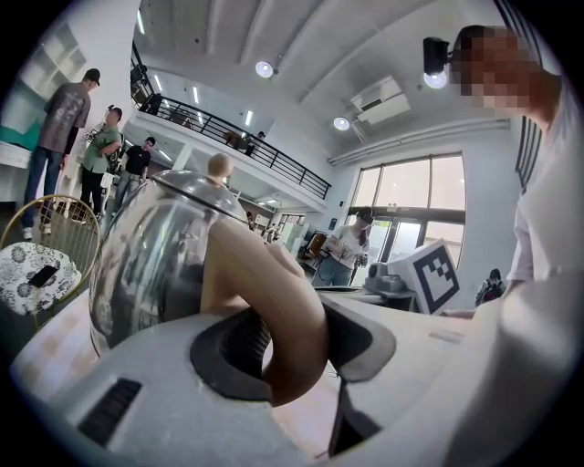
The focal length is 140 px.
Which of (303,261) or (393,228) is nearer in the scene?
(393,228)

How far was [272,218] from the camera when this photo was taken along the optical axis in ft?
21.730

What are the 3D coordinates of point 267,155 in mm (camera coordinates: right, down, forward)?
(-797, -2479, 4139)

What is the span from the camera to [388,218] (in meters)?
3.464

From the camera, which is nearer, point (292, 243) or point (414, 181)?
point (414, 181)

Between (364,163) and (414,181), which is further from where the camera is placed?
(364,163)

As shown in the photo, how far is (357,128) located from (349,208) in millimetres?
2765

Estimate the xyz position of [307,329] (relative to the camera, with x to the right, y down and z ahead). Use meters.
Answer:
(0.009, 0.058, 0.071)

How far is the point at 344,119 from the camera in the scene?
338.5cm

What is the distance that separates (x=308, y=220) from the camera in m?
5.854

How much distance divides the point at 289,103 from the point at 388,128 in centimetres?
344.3

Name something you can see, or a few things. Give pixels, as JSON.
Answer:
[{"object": "handle", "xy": [264, 291]}]

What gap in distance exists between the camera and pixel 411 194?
303.0cm

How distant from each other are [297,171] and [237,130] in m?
2.517

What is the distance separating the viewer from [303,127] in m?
4.358

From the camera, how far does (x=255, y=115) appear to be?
3.816 metres

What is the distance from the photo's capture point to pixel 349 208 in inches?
181.70

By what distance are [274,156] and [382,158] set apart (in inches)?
142.37
